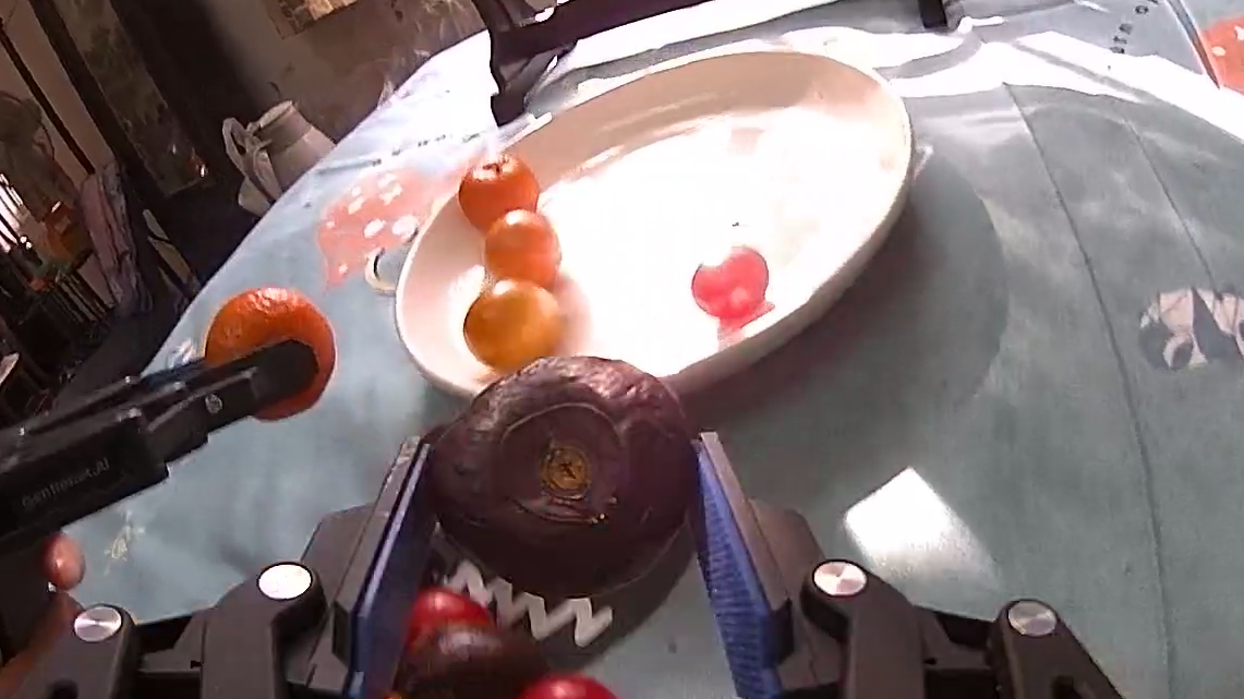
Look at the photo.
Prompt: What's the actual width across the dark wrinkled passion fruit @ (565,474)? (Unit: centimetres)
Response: 4 cm

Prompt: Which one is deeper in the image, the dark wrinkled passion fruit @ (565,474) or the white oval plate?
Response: the white oval plate

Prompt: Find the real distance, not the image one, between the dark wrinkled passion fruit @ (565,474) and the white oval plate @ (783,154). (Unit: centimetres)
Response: 25 cm

